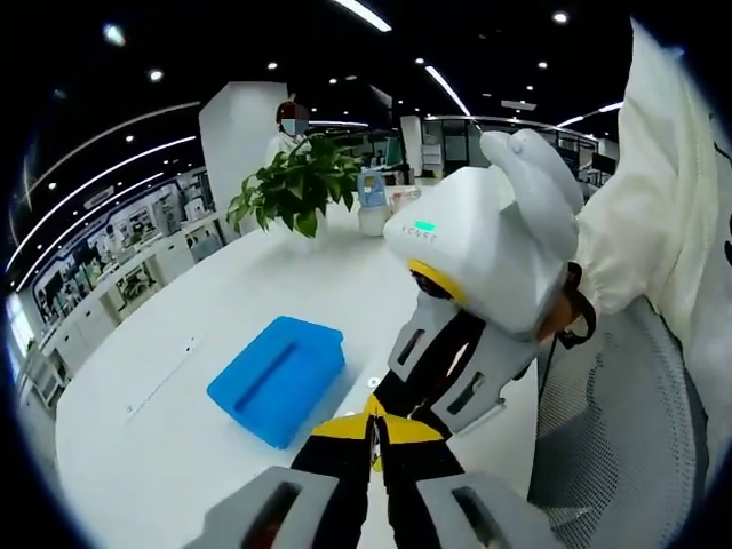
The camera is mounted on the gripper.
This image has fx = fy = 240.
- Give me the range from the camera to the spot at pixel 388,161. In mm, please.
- 1664 mm
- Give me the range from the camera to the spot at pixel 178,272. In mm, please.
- 1797 mm
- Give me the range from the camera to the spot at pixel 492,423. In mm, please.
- 221 mm
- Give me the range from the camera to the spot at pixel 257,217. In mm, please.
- 605 mm
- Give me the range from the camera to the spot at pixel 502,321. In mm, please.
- 84 mm
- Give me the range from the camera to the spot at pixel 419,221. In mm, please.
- 85 mm
